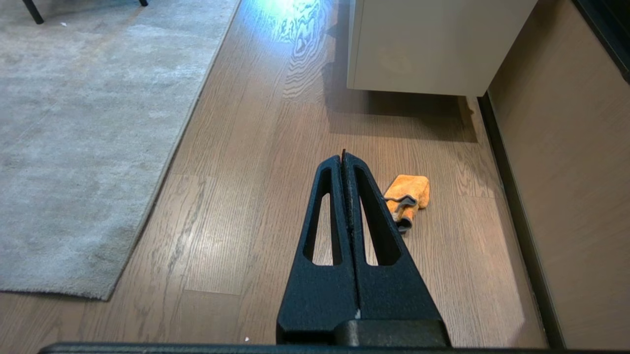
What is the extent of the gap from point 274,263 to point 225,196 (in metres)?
0.22

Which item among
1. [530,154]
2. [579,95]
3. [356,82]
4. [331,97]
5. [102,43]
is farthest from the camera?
[102,43]

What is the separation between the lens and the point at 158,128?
3.051 feet

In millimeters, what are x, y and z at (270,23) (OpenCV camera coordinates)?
(-168, -613, 1243)

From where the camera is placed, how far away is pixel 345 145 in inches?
35.35

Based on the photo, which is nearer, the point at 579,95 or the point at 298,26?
the point at 579,95

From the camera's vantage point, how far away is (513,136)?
0.79 metres

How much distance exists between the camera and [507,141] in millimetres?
815

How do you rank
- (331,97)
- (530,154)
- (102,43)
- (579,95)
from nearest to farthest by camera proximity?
(579,95) → (530,154) → (331,97) → (102,43)

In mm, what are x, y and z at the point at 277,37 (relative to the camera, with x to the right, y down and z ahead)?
(-133, -535, 1193)

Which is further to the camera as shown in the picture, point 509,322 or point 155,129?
point 155,129

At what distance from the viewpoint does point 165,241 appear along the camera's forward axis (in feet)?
2.43

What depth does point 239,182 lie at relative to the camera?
0.83 m

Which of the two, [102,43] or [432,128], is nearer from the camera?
[432,128]

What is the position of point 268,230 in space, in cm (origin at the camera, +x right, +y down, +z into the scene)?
(-10.6, 12.8, 75.3)

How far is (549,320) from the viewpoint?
0.62m

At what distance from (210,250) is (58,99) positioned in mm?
764

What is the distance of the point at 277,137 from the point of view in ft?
3.01

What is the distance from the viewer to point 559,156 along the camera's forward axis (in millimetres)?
634

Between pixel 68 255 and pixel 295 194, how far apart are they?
0.54 meters

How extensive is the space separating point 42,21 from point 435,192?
62.81 inches

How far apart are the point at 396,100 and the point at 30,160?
1086 millimetres

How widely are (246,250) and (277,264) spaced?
0.08 m
